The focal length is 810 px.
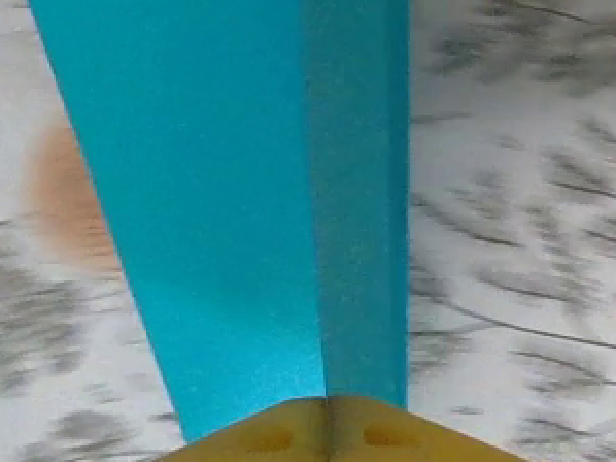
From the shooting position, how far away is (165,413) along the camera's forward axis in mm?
199

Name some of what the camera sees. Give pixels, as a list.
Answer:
- creased turquoise-blue paper dart [250,110]

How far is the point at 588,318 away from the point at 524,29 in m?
0.06

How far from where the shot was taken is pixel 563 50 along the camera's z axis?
6.68 inches

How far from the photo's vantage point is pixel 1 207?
0.20 meters

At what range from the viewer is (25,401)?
0.675 ft

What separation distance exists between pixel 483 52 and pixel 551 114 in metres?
0.02

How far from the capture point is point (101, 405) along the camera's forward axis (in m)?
0.20

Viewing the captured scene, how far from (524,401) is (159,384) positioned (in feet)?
0.28

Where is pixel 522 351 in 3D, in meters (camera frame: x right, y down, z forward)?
(0.047, 0.026, 0.181)

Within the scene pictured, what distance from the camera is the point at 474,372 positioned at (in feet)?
0.60

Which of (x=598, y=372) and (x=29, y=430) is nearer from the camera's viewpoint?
(x=598, y=372)

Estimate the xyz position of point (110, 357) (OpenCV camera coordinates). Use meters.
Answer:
(-0.048, 0.030, 0.200)

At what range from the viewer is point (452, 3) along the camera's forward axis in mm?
173

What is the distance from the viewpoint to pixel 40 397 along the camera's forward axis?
8.07 inches

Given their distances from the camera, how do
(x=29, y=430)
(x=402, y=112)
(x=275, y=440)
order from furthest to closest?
(x=29, y=430)
(x=402, y=112)
(x=275, y=440)

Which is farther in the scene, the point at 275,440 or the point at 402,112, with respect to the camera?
the point at 402,112
